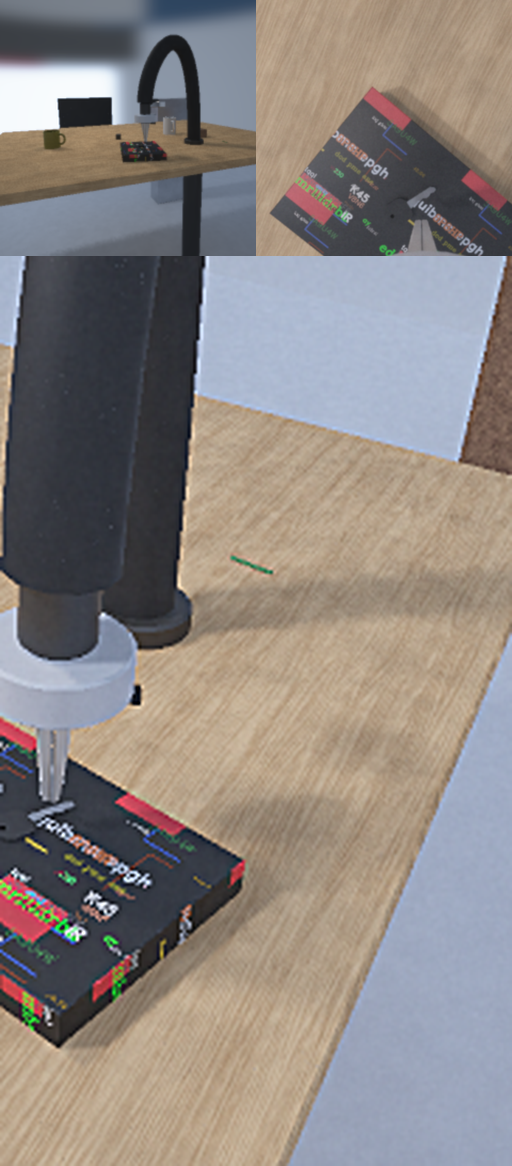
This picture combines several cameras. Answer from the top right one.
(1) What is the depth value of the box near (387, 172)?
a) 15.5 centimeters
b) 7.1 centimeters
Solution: a)
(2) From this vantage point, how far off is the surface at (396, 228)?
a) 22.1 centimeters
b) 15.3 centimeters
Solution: b)
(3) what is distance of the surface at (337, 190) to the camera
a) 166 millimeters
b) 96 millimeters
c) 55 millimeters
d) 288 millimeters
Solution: a)
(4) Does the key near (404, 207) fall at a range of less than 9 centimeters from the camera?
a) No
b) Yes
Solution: a)
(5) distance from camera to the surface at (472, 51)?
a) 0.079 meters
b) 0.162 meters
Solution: b)
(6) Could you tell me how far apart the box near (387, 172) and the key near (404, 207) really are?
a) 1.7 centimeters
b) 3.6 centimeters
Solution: b)
